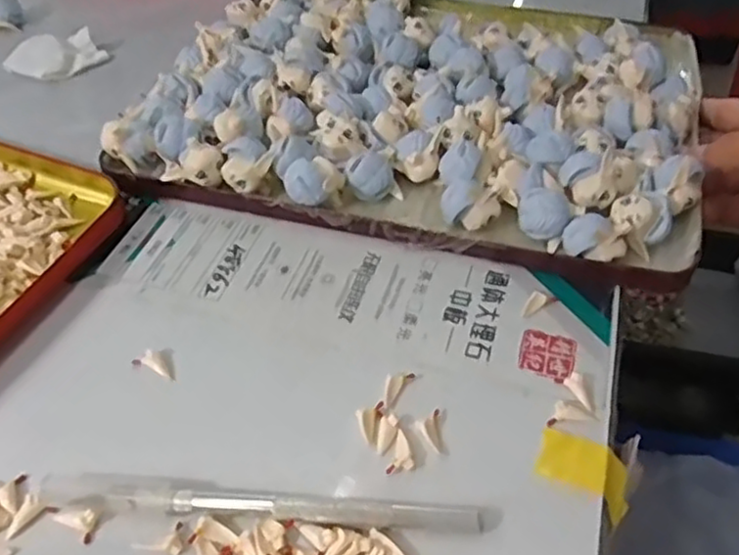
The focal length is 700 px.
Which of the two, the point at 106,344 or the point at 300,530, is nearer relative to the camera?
the point at 300,530

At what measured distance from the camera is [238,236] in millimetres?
342

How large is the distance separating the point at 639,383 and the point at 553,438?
86.4 centimetres

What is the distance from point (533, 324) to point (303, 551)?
13.5 centimetres

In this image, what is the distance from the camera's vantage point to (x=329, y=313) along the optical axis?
1.006ft

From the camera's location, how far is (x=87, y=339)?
0.980ft

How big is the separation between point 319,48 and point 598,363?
0.261 m

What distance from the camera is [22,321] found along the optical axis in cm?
30.5

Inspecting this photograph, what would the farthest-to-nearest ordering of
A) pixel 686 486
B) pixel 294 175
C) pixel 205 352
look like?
pixel 686 486 → pixel 294 175 → pixel 205 352

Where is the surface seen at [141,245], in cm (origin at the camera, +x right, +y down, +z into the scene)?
(-10.9, -1.5, 33.9)

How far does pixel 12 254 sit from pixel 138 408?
0.104 meters

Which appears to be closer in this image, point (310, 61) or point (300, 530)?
point (300, 530)

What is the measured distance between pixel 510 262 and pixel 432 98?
110mm

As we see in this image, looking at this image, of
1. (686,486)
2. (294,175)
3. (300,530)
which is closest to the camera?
(300,530)

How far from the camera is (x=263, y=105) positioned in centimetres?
38.8

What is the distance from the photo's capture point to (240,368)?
28.7 centimetres

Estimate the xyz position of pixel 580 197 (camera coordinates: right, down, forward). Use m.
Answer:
(0.098, -0.037, 0.320)

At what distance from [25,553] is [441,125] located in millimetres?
255

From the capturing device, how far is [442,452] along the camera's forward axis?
256 millimetres

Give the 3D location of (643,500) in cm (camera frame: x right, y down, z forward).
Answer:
(40.0, 32.5, 99.7)

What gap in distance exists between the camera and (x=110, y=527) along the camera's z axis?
238 mm

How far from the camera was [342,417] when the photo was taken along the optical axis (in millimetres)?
270

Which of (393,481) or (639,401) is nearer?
(393,481)
